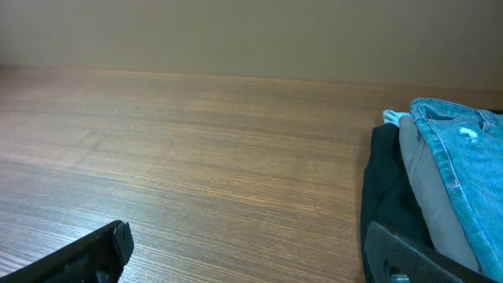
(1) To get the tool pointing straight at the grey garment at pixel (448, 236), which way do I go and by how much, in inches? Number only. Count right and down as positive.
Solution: (+7, +4)
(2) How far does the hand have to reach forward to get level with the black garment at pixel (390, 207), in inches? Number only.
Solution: 6
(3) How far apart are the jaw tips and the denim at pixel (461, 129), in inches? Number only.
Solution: 14
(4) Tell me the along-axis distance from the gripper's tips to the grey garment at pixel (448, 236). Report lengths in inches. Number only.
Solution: 4
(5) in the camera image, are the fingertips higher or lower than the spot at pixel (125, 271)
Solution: Higher.
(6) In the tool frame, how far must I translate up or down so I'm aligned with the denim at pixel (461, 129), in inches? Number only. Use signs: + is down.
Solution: +2
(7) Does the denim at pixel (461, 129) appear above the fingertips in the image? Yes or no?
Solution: Yes.
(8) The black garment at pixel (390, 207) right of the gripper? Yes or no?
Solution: Yes.
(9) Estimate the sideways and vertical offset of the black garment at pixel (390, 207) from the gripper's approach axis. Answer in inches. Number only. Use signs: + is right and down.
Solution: (+6, +4)
